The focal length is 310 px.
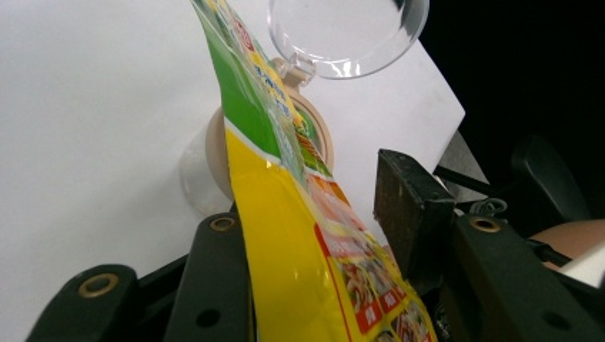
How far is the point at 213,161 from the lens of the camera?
0.170m

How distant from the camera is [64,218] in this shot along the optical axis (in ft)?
0.641

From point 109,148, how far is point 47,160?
3.5cm

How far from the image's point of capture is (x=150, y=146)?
0.759 ft

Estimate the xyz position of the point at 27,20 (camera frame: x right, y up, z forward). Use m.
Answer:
(-0.183, 0.101, 0.206)

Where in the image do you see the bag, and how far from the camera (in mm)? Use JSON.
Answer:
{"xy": [286, 235], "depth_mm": 64}

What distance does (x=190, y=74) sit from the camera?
0.850 feet

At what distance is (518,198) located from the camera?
0.393 metres

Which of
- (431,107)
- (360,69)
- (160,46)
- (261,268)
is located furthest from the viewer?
(431,107)

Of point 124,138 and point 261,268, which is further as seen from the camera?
point 124,138

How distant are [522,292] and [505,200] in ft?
1.395

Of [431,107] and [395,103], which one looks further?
[431,107]

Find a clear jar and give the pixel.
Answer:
(314, 136)

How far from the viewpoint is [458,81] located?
3.558 ft

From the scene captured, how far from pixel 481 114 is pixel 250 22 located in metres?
1.091

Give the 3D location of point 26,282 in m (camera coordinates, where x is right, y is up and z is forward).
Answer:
(-0.161, -0.065, 0.180)

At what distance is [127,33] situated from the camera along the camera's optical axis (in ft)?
0.782

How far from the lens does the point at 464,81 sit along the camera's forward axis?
107.0 cm

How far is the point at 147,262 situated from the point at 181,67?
15.6cm
